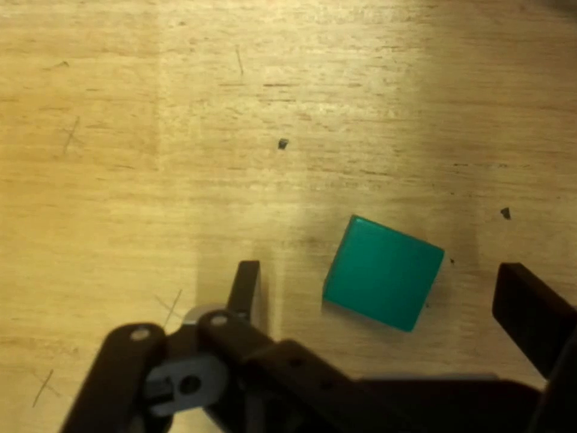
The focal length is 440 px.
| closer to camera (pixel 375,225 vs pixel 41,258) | pixel 375,225 |
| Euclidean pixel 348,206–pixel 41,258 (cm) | 12.8 |
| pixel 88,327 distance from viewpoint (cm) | 18.5 |
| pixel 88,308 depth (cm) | 18.4 |
